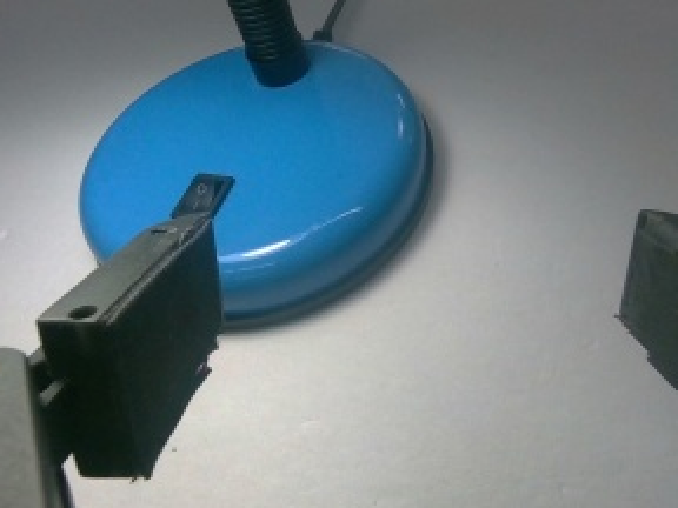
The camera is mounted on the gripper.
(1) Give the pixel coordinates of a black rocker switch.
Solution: (203, 194)
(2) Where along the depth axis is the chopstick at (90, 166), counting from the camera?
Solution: chopstick not visible
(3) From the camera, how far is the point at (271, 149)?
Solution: 195 millimetres
